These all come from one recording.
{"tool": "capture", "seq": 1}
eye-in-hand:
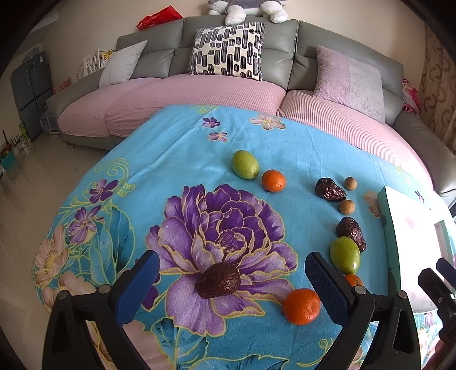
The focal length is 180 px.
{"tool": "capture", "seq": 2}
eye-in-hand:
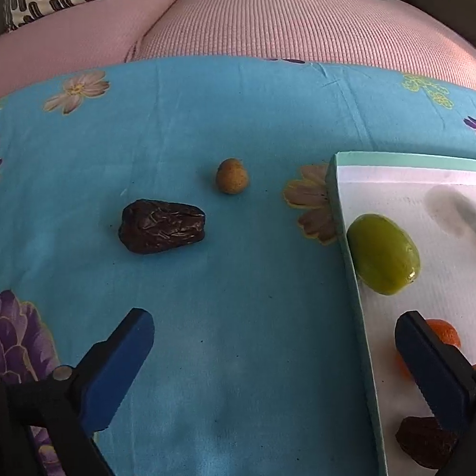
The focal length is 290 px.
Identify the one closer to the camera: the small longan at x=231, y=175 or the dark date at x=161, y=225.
the dark date
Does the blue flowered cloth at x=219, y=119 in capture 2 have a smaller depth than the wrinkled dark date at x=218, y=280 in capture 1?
nope
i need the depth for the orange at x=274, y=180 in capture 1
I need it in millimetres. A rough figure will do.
about 234 millimeters
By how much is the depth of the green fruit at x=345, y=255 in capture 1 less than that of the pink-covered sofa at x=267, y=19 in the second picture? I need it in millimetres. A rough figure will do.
213 millimeters
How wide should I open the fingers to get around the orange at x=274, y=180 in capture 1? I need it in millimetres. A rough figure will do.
about 36 millimeters
